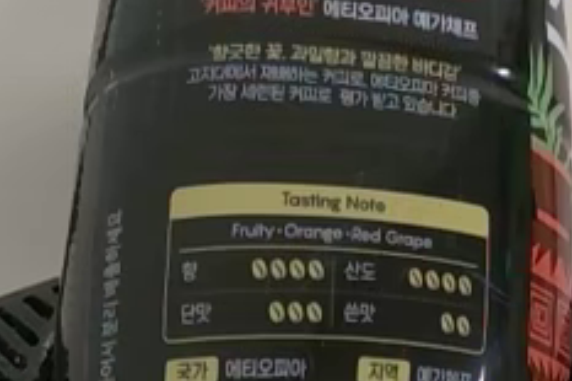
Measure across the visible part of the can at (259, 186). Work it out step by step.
Actual size: about 5.2 cm
Edges: (79, 184), (570, 191)
Size in the image = sqrt((570 - 79)^2 + (191 - 184)^2) = 491 px
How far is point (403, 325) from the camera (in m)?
0.09
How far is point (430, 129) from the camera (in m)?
0.10
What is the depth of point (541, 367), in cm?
9.8
